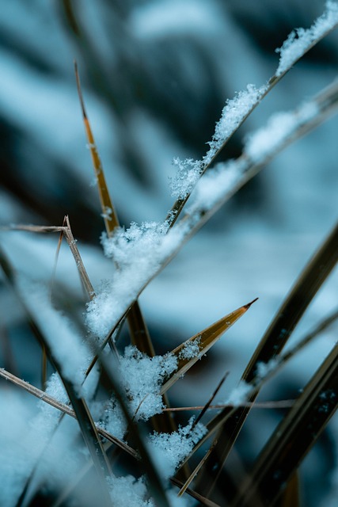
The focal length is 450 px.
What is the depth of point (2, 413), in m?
0.197
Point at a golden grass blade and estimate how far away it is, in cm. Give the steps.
Position in the image: (98, 168)
Edges: (74, 62), (111, 234)
Size in pixels = √((111 - 74)² + (234 - 62)²) = 176 px
Actual size ≈ 5.8 cm
Distance from the camera = focal length × actual size / size in pixels = 450 × 5.8 / 176 = 14.8 cm
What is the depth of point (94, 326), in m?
0.137
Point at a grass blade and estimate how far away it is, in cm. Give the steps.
Position in the image: (202, 344)
Edges: (160, 391), (257, 298)
Size in pixels = √((257 - 160)² + (391 - 298)²) = 134 px
Actual size ≈ 4.0 cm
Distance from the camera = focal length × actual size / size in pixels = 450 × 4.0 / 134 = 13.4 cm
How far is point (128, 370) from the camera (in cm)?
15.1
